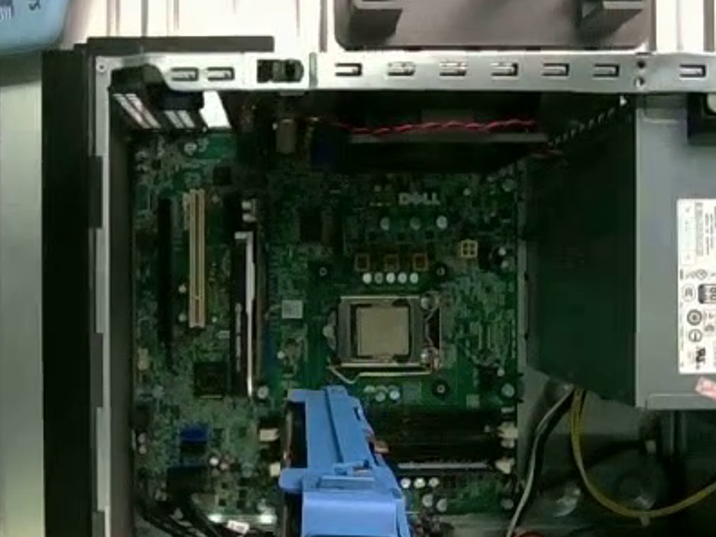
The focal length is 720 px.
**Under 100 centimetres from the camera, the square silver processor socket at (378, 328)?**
yep

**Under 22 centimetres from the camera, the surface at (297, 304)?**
nope

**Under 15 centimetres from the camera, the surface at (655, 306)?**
nope

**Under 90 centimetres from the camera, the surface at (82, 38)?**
yep

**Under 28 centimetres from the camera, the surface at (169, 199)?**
nope

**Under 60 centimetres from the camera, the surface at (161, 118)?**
yep

